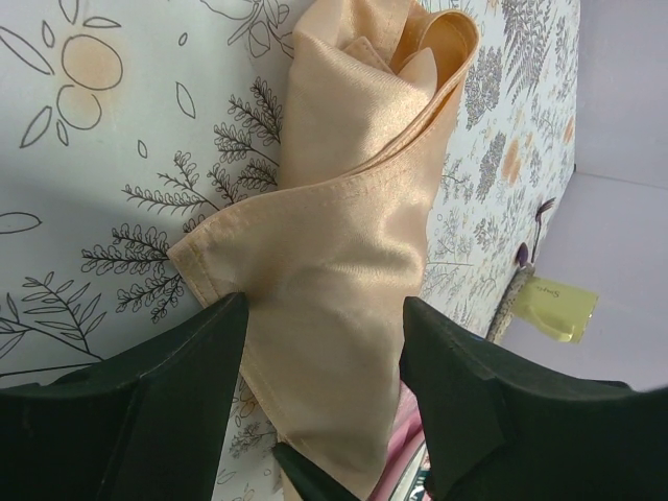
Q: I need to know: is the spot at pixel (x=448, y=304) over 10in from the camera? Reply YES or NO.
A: YES
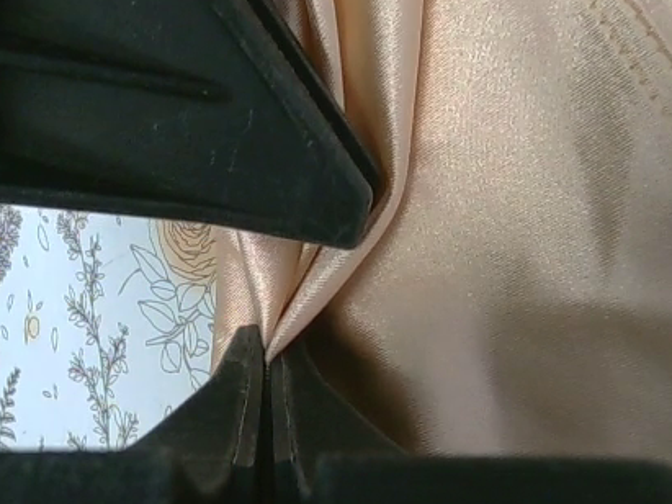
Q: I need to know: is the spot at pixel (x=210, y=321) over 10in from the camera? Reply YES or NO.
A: NO
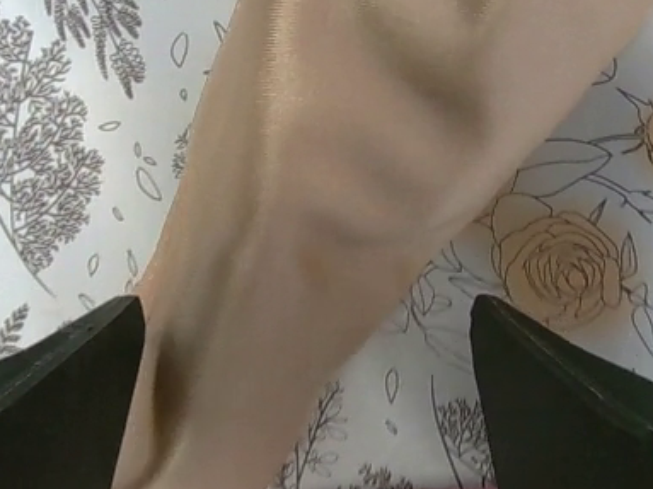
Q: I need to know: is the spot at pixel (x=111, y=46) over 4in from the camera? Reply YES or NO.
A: YES
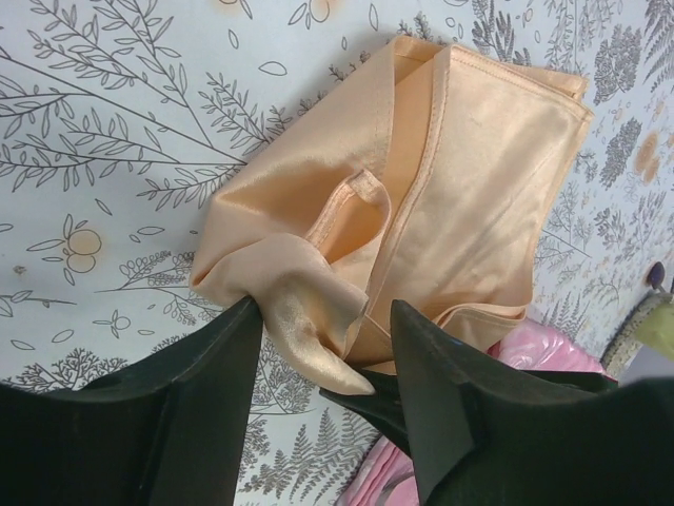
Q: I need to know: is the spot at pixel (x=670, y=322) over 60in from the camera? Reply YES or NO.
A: NO
